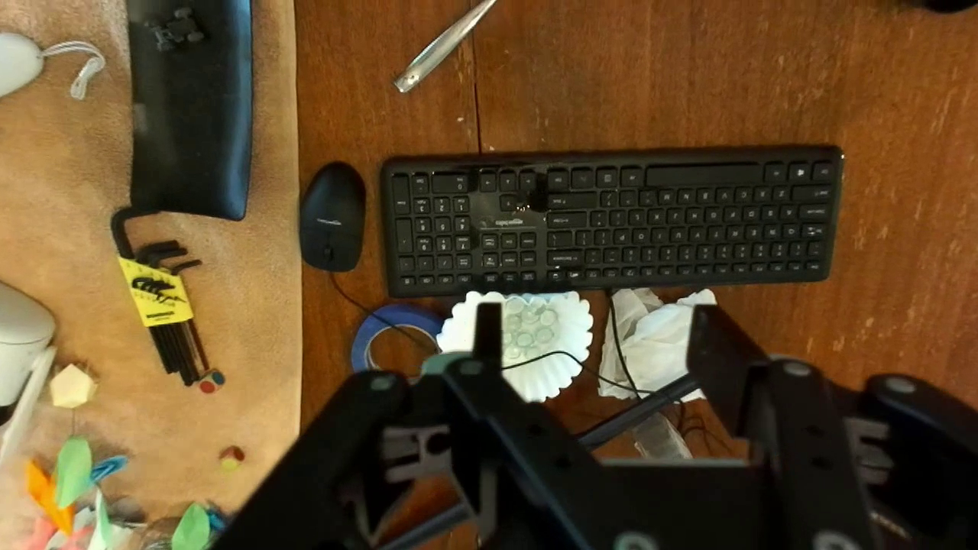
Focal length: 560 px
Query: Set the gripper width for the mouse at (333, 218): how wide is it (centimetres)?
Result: approx. 6.1 centimetres
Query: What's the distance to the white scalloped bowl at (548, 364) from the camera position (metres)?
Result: approx. 0.573 metres
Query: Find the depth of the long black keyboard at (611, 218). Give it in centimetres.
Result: approx. 54.9 centimetres
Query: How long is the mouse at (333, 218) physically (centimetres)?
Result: approx. 10.6 centimetres
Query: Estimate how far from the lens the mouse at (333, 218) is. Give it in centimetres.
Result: approx. 53.0 centimetres
